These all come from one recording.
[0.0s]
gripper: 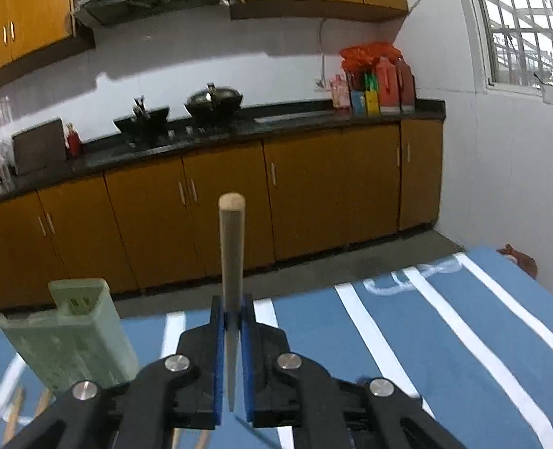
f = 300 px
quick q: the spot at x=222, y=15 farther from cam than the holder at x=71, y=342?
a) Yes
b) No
a
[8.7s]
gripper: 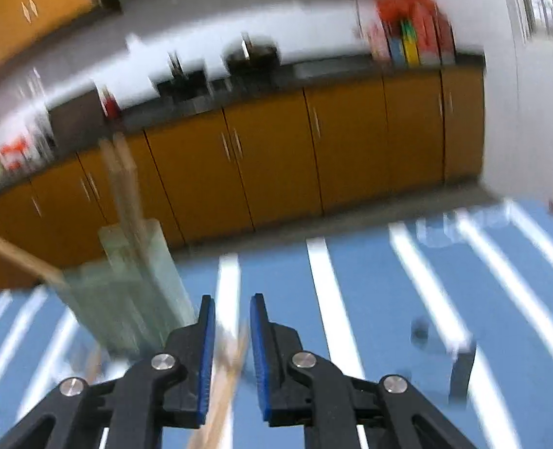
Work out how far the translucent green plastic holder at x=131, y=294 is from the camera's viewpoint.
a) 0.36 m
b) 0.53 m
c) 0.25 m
c
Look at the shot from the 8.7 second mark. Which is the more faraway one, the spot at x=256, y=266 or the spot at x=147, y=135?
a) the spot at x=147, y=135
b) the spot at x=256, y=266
a
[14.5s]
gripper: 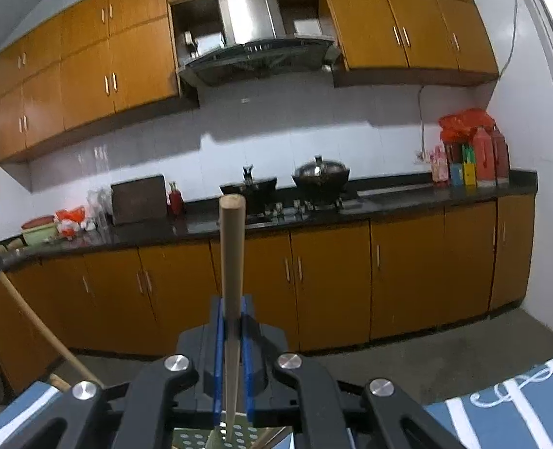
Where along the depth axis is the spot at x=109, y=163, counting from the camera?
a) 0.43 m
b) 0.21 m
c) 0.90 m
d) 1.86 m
d
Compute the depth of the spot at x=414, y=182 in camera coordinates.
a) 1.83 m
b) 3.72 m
a
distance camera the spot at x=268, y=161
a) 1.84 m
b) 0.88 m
a
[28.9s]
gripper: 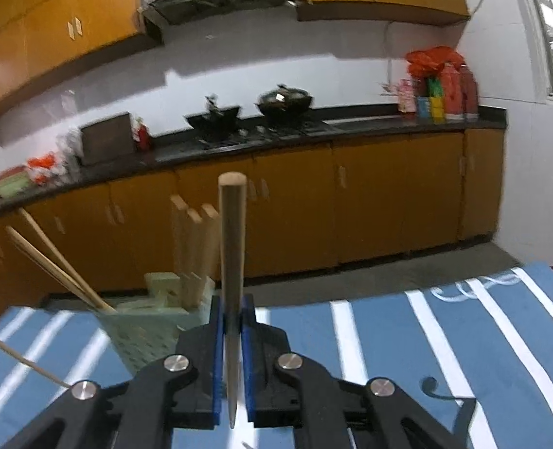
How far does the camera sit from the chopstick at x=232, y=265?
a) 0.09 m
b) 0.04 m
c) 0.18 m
a
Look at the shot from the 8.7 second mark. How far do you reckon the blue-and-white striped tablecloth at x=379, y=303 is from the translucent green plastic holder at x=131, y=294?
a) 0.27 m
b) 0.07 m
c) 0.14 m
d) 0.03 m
a
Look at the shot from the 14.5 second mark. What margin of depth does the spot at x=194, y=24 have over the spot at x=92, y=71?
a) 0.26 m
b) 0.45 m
a
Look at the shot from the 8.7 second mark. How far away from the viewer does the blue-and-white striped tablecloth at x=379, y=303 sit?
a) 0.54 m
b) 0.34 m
b
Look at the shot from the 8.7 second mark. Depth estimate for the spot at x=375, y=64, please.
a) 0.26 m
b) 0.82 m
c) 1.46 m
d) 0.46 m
c
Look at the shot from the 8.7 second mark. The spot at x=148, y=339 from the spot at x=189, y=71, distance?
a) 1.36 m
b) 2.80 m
a
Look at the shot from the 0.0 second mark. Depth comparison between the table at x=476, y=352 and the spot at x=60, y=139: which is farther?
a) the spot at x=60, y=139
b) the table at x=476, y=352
a
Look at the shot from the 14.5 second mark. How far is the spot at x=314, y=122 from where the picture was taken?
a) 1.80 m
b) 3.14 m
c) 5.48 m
a
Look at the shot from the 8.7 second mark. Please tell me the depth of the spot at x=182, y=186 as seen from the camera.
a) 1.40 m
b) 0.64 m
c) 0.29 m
a
